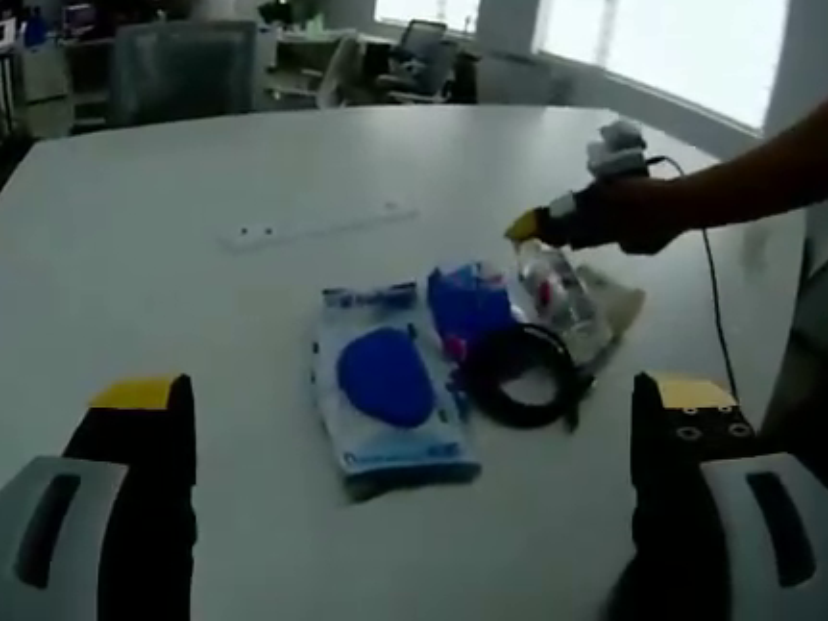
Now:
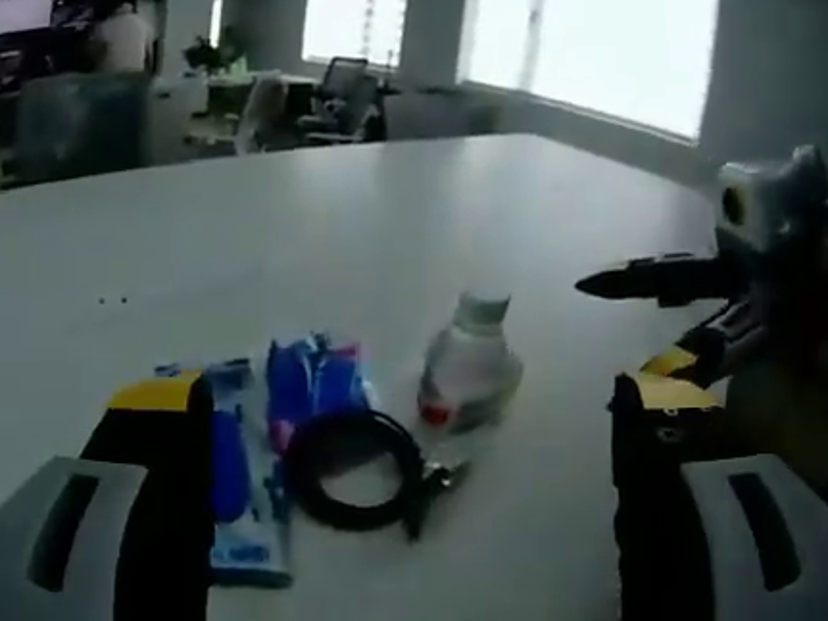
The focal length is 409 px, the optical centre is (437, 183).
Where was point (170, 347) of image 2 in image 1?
[325, 275]
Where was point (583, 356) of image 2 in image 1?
[681, 296]
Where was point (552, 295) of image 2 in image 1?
hidden
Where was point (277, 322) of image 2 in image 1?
[428, 253]
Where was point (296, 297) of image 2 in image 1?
[440, 233]
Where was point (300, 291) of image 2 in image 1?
[442, 228]
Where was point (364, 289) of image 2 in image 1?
[498, 229]
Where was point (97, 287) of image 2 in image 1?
[230, 222]
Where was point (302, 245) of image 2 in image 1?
[433, 189]
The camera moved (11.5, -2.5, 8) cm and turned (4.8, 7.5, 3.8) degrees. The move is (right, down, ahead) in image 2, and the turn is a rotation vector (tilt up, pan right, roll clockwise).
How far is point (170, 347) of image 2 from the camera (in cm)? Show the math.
In image 1: (325, 275)
Lens distortion: too large to triangulate
Estimated depth ≈ 35.9 cm
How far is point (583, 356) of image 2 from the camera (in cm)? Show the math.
In image 1: (681, 296)
Lens distortion: too large to triangulate
Estimated depth ≈ 42.6 cm
